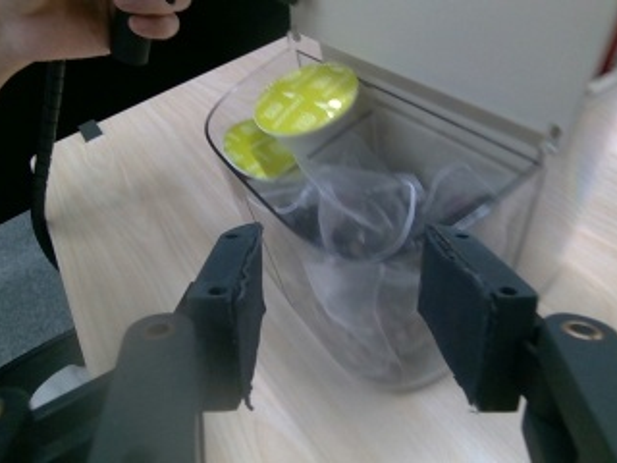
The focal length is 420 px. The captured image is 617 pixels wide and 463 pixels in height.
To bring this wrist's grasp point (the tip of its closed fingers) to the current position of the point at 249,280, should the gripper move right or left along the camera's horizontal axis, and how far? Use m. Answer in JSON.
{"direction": "left", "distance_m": 0.020}

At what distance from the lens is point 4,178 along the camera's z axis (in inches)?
46.27

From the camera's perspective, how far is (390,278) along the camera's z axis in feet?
0.513

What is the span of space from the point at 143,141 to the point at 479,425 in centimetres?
40.0

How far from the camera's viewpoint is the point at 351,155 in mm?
212

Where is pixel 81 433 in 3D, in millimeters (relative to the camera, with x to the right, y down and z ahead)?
(-34, 30, 61)

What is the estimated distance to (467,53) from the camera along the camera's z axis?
0.147 metres

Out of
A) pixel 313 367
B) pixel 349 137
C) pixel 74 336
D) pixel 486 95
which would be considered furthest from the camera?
pixel 74 336

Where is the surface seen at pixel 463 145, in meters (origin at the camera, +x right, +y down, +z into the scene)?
(0.063, -0.035, 0.170)

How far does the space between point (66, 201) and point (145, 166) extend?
7.9cm

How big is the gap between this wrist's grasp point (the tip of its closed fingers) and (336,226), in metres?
0.068

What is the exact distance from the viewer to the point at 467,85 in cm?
15.2

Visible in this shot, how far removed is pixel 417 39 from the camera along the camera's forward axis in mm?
163

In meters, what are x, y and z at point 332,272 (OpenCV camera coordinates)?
(0.010, 0.017, 0.168)

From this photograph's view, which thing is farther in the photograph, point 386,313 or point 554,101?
point 386,313

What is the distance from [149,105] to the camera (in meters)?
0.506

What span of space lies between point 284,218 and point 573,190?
0.119m

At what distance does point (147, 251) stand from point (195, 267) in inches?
1.91

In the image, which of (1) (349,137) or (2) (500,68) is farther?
(1) (349,137)

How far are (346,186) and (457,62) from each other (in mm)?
66

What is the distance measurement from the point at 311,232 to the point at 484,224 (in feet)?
0.233

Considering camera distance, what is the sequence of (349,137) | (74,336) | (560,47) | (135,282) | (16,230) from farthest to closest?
(16,230)
(74,336)
(135,282)
(349,137)
(560,47)

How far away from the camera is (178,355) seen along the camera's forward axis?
2.47 inches

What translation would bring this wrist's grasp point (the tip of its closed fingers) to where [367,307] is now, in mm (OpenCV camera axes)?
(15, 24, 53)

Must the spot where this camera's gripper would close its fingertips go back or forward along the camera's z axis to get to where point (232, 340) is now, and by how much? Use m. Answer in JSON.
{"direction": "back", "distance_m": 0.038}

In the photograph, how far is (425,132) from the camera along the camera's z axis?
0.185m

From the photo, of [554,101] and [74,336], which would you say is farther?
[74,336]
